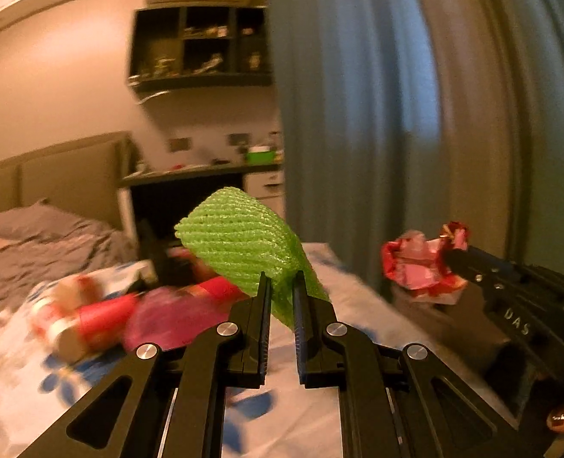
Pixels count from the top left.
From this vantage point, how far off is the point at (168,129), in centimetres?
Roughly 168.8 centimetres from the viewpoint.

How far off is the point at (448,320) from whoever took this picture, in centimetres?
29.4 centimetres.

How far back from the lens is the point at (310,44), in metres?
Somewhere near 0.957 metres.

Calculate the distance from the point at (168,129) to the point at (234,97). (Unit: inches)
It's about 22.0 inches.

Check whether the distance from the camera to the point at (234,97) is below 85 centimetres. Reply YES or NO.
NO

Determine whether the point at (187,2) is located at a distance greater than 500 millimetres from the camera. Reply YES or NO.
YES

